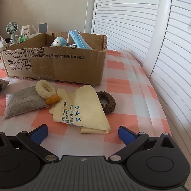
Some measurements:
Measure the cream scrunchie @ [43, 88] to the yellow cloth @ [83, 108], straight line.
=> 76 mm.
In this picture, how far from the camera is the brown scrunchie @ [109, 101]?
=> 188 mm.
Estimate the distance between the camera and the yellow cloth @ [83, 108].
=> 168 mm.
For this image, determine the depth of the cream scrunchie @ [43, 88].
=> 173 mm.
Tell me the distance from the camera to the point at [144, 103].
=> 213 mm.
